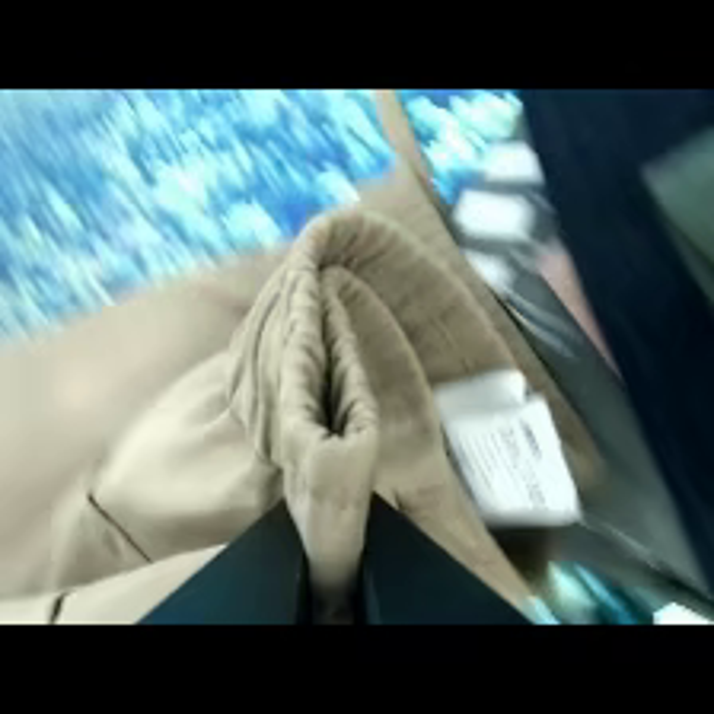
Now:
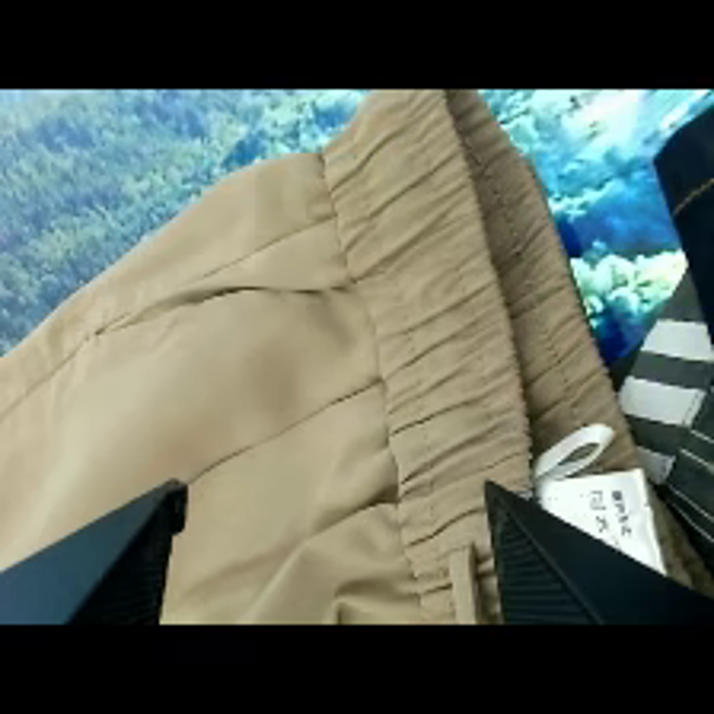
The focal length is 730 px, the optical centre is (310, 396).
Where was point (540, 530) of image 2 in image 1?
on the gripper
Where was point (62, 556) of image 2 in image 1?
on the gripper
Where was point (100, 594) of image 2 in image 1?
on the gripper
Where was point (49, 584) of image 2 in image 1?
on the gripper
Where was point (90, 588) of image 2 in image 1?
on the gripper
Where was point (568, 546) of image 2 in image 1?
on the gripper
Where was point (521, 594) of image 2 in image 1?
on the gripper
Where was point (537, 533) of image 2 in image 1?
on the gripper
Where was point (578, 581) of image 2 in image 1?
on the gripper
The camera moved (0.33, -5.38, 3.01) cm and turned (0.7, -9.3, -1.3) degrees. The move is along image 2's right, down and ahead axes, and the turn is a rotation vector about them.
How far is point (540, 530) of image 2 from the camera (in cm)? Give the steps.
Match in image 1: it moves with the camera, so can't triangulate
Depth by eye ≈ 13.6 cm
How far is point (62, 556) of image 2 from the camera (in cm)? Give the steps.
Match in image 1: it moves with the camera, so can't triangulate
Depth by eye ≈ 12.1 cm
